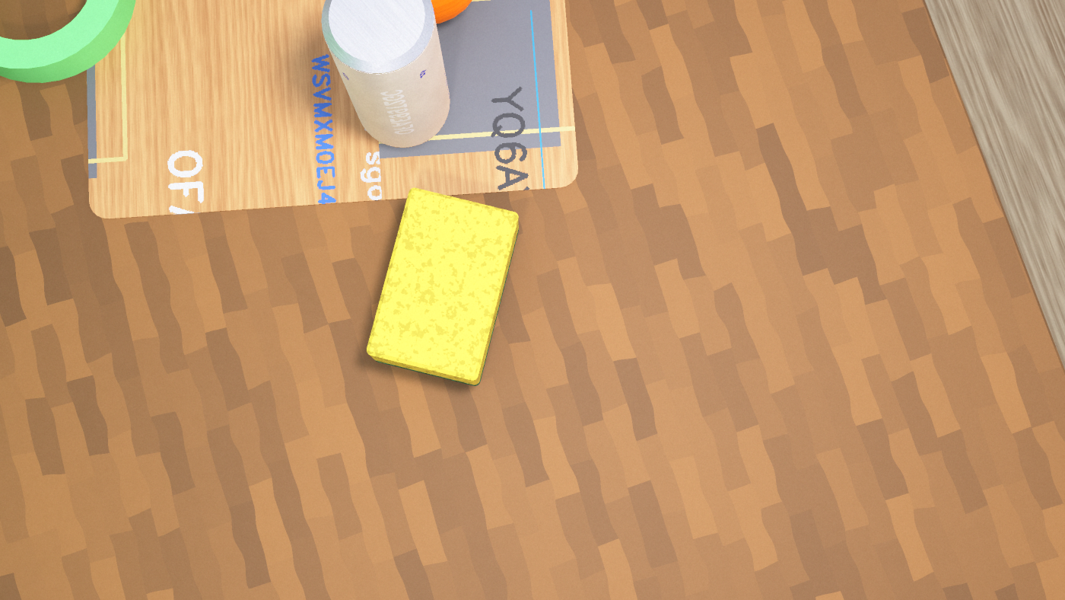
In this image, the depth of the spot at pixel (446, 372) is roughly 667 mm.
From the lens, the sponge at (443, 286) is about 673 mm away.
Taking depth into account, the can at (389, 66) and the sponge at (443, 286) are 132 mm apart.
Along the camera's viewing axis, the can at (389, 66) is 591 mm out.
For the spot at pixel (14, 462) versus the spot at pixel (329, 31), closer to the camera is the spot at pixel (329, 31).
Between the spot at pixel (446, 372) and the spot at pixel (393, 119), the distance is 135 mm.
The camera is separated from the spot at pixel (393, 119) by 663 mm.
